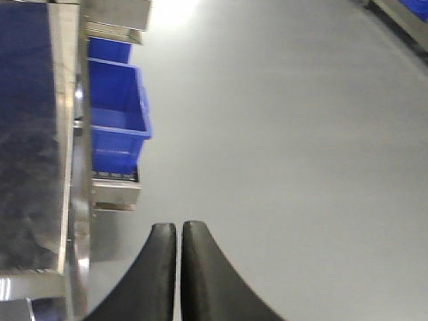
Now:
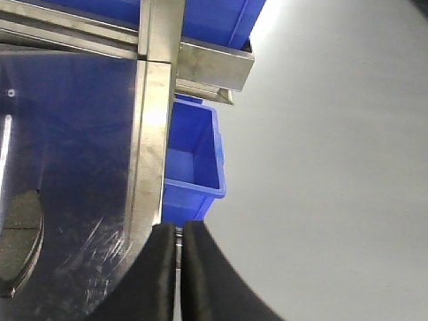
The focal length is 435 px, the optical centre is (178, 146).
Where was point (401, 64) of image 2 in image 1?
[310, 25]
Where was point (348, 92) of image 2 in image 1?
[265, 52]
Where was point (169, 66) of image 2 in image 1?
[76, 6]
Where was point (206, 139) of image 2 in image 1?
[132, 94]
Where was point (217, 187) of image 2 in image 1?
[145, 129]
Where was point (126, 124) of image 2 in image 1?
[41, 49]
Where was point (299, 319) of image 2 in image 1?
[230, 243]
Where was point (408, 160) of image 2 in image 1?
[319, 105]
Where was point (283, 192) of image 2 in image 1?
[211, 142]
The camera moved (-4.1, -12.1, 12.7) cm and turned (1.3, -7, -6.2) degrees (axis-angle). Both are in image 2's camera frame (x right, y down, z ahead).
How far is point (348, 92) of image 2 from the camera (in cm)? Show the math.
Same point in image 1: (265, 52)
Lens distortion: small
Without the rotation = (265, 52) rotated by (-1.3, 7, 6.2) degrees = (331, 72)
Disparity in y = 72 − 92 = -20 px
Pixels from centre = 72 − 146 = -74 px
Depth = (focal length × move down − pixels from centre × move ahead) / disparity = (435 × (-12.1) − (-74) × 12.7) / (-20) = (-5263.5 − (-939.8)) / (-20) = -4323.7 / (-20) = 216.2 cm
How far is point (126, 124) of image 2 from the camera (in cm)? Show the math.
Same point in image 1: (41, 49)
Lens distortion: small
Without the rotation = (41, 49) rotated by (-1.3, 7, 6.2) degrees = (108, 51)
Disparity in y = 51 − 124 = -73 px
Pixels from centre = 51 − 146 = -95 px
Depth = (focal length × move down − pixels from centre × move ahead) / disparity = (435 × (-12.1) − (-95) × 12.7) / (-73) = (-5263.5 − (-1206.5)) / (-73) = -4057 / (-73) = 55.6 cm
